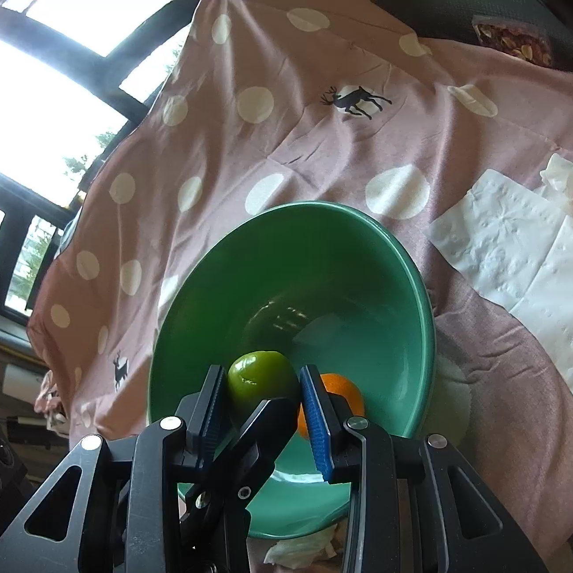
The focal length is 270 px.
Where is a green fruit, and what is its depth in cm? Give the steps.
Pixel: (260, 374)
Endpoints: (229, 394), (294, 370)
Size in the image = √((294 − 229)² + (394 − 370)²) = 69 px
Physical size ≈ 2.9 cm
Distance from the camera = focal length × physical size ÷ size in the image = 270 × 2.9 ÷ 69 = 11.3 cm
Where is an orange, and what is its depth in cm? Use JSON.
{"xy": [339, 385], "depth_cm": 14.8}
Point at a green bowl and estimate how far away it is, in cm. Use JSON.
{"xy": [314, 283], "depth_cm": 20.9}
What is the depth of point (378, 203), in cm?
21.6
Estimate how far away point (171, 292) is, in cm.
35.4
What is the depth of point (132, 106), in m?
0.81
